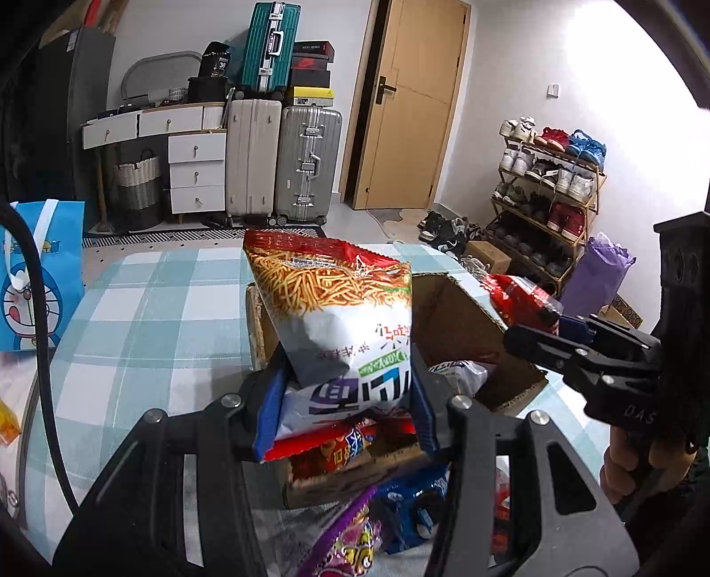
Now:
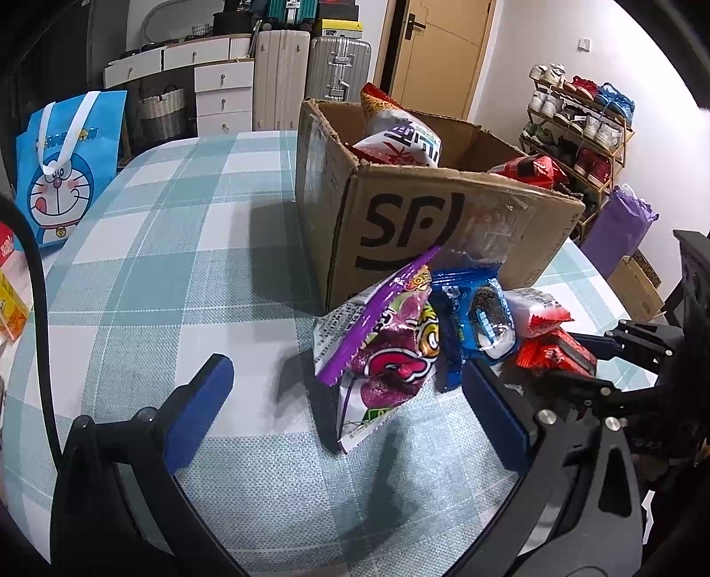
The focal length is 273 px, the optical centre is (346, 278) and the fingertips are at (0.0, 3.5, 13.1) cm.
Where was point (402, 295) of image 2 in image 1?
[343, 531]
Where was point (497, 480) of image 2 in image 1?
out of view
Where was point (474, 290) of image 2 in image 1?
[416, 496]
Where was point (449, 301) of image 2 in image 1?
[393, 503]
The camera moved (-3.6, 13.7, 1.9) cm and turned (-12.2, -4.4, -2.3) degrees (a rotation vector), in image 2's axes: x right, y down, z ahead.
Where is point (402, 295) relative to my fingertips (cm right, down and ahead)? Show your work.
Same point in image 1: (343, 531)
Lens distortion: too large to triangulate
Estimated depth: about 16.2 cm
Right of the camera = (x - centre x) * depth / focal length = (402 - 346) * 16.2 / 273 = 3.3 cm
Down from the camera = (y - centre y) * depth / focal length = (295 - 278) * 16.2 / 273 = 1.0 cm
From the fingertips = (right, down, depth) - fingertips = (3.3, 1.0, 16.2) - (0.0, 3.5, 13.1) = (3.3, -2.5, 3.1) cm
Between the fingers? no
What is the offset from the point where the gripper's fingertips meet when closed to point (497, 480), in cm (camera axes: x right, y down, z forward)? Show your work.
Same point in image 1: out of view, so can't triangulate
Estimated depth: about 13.6 cm
Right of the camera: about 11.2 cm
Down from the camera: about 14.9 cm
From the fingertips = (right, down, depth) - fingertips = (11.2, 14.9, 13.6) - (0.0, 3.5, 13.1) = (11.2, 11.4, 0.5) cm
Between the fingers? no
